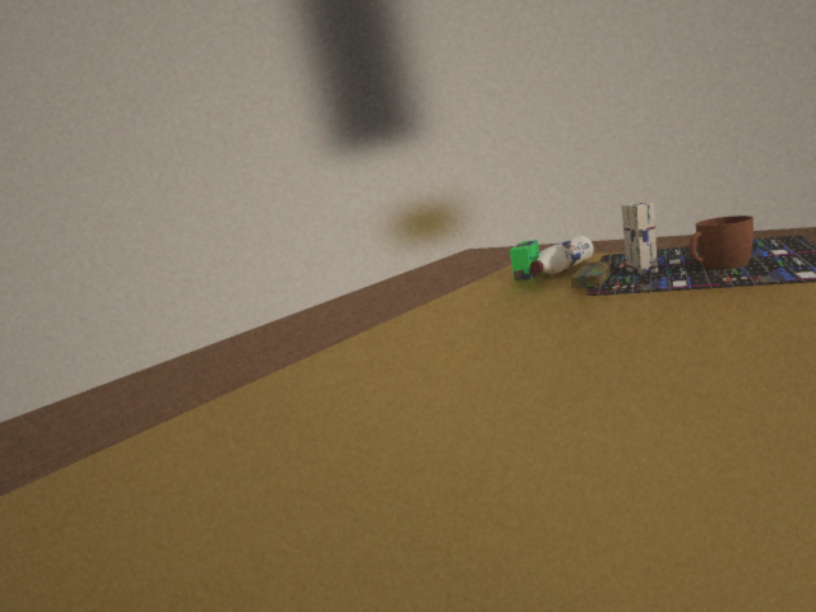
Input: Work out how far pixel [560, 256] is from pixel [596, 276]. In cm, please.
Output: About 16 cm
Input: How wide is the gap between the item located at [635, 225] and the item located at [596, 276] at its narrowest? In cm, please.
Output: About 2 cm
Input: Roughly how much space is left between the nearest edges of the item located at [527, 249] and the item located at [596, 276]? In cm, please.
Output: About 12 cm
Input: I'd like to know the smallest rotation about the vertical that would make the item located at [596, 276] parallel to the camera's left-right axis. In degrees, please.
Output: About 52°
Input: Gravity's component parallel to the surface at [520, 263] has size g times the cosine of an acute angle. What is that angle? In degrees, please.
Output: About 0°
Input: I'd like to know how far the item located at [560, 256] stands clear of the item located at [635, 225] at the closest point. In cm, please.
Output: About 13 cm
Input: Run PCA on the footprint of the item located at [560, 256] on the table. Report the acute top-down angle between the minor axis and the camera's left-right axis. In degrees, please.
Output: About 56°
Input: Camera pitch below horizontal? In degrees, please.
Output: About 14°
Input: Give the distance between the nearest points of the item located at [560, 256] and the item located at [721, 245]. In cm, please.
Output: About 24 cm
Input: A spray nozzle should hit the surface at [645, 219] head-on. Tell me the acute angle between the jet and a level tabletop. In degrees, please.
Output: About 0°
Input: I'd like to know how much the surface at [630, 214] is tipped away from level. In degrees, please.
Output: About 90°
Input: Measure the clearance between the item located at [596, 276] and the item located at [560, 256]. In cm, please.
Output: About 5 cm
